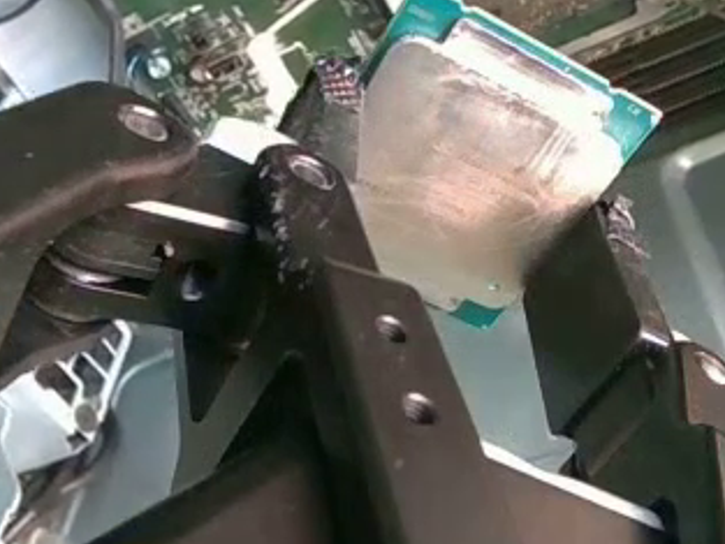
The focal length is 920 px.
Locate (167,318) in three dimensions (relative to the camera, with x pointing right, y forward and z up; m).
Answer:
(-0.022, 0.108, -0.005)

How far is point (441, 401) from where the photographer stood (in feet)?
0.268

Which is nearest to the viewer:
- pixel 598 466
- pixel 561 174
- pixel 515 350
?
pixel 598 466

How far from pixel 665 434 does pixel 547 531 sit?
0.031 metres

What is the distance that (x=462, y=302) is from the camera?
0.162 meters

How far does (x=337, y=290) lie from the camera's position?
0.089m

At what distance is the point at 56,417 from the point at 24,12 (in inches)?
5.73

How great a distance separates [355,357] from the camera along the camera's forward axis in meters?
0.081

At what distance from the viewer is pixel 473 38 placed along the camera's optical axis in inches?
5.27

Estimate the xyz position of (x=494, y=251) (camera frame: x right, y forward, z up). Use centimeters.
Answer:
(2.2, 15.4, 0.4)

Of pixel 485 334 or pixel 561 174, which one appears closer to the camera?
pixel 561 174

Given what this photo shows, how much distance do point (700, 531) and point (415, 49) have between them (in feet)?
0.254

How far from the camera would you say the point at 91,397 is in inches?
13.75

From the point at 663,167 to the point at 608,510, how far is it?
10.57 inches

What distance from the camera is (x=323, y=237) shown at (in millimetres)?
102

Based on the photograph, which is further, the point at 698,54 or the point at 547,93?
the point at 698,54

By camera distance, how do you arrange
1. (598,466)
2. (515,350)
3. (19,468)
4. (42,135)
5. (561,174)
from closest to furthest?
(42,135) → (598,466) → (561,174) → (515,350) → (19,468)

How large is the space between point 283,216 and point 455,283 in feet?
0.203

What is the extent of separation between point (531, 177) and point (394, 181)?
0.022 metres

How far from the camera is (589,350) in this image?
133 mm

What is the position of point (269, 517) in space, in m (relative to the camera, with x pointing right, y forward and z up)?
(-0.007, 0.071, -0.019)

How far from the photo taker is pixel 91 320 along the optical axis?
10.2cm

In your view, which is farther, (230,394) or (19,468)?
(19,468)
